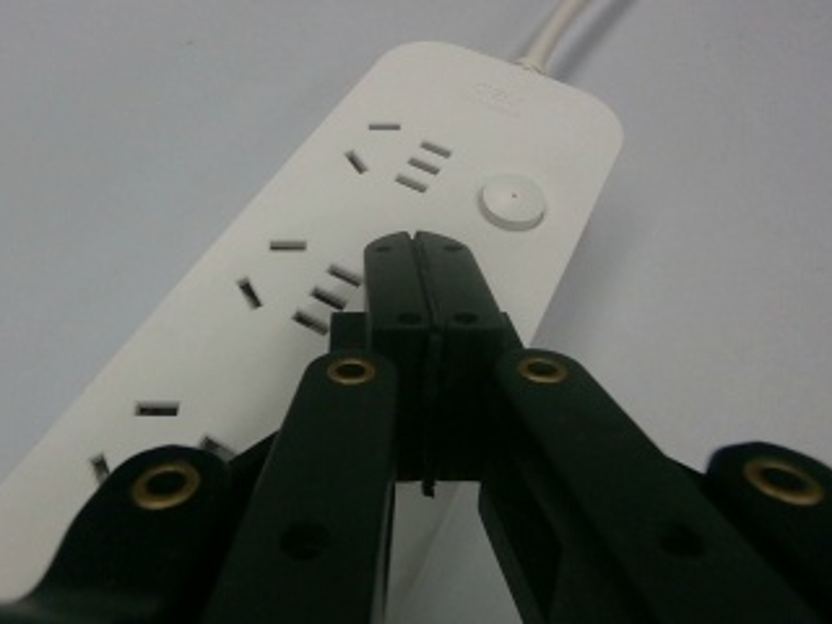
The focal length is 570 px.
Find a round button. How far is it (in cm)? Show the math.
Pixel: (513, 201)
Endpoints: (482, 202), (544, 202)
Apparent size = 544 - 482 = 62 px
Actual size: about 1.4 cm
Distance = focal length * actual size / apparent size = 570 * 1.4 / 62 = 12.9 cm
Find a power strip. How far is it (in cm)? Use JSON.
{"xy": [464, 149], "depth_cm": 13.7}
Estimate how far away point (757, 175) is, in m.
0.18
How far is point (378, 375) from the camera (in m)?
0.07
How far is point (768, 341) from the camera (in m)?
0.15
